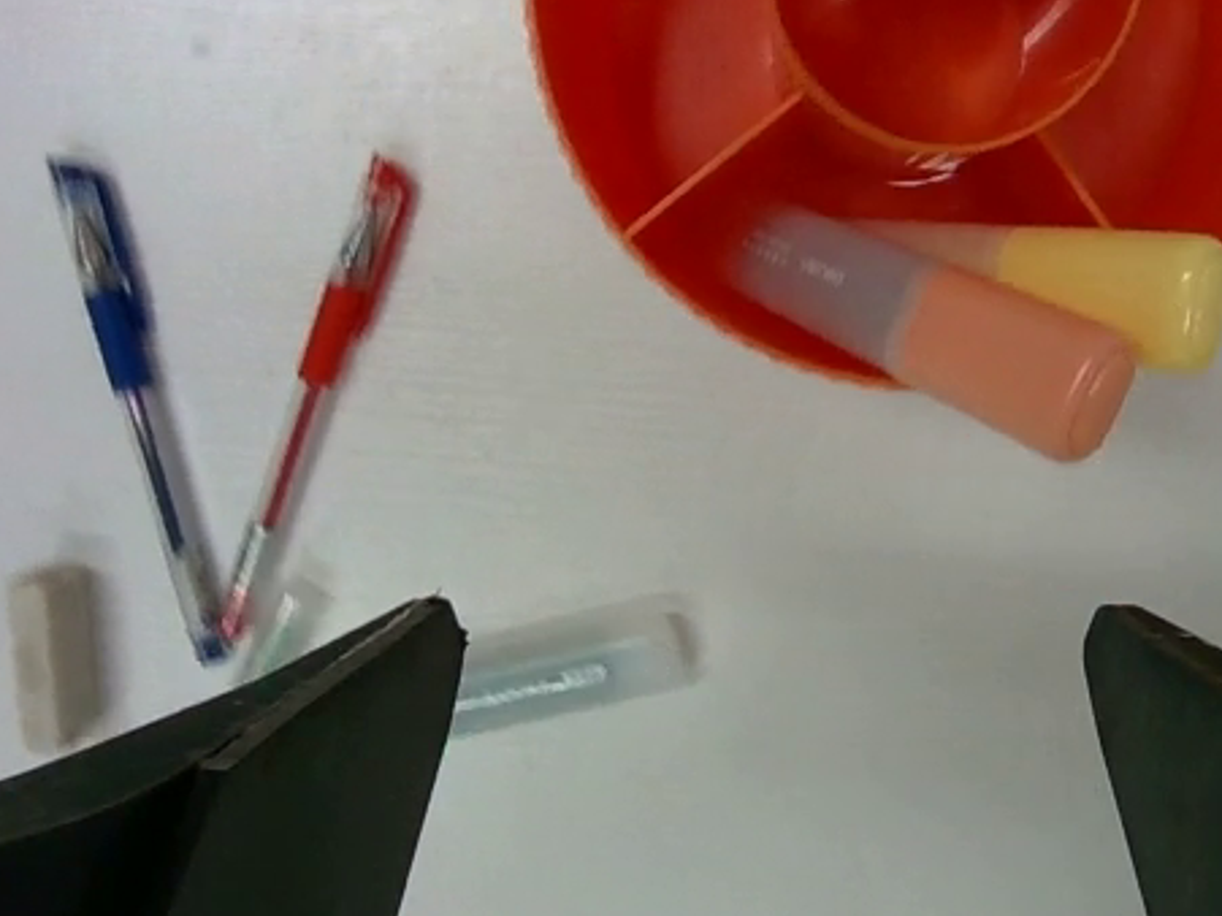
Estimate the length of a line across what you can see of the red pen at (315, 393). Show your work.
Actual size ≈ 15.0 cm
Endpoints: (225, 636), (400, 166)
Apparent size = √((400 − 225)² + (636 − 166)²) = 502 px
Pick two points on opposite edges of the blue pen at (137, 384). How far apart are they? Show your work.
Actual size ≈ 14.7 cm
Endpoints: (76, 162), (214, 661)
Apparent size = √((214 − 76)² + (661 − 162)²) = 518 px
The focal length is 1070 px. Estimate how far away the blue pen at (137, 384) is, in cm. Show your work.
Depth = focal length × actual size / apparent size = 1070 × 14.7 / 518 = 30.4 cm
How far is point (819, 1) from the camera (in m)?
0.263
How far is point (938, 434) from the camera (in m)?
0.305
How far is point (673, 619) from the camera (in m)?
0.318
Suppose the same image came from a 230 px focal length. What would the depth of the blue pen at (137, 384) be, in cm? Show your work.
Depth = focal length × actual size / apparent size = 230 × 14.7 / 518 = 6.5 cm
